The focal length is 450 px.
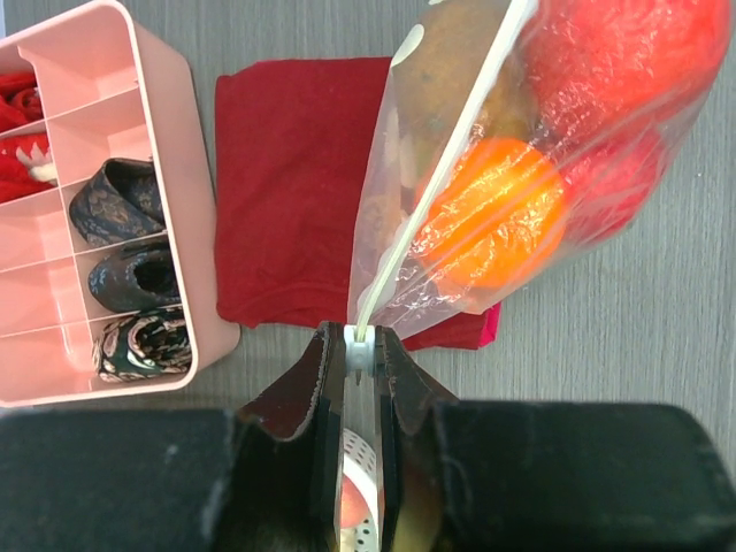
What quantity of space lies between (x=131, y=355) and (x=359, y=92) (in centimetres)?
26.9

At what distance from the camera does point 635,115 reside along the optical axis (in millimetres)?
169

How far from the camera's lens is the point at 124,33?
375 mm

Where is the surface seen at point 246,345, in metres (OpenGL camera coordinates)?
(-0.116, -0.063, -0.427)

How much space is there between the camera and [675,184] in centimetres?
32.3

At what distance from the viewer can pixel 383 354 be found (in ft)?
0.376

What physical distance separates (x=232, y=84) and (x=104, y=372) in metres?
0.264

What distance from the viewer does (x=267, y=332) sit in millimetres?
420

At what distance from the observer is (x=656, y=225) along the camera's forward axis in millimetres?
329

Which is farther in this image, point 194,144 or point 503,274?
point 194,144

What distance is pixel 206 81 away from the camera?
414mm

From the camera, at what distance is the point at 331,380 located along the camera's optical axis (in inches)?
3.89

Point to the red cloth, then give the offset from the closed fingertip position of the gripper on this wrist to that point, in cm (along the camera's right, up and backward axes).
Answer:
(299,183), offset (-5.2, 9.5, -21.4)

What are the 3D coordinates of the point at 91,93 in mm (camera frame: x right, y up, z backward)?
(-266, 177, -428)

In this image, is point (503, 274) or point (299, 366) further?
point (503, 274)

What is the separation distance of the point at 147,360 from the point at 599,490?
1.216 ft

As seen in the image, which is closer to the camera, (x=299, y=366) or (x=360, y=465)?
(x=299, y=366)

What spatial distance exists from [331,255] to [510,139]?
21.5 centimetres
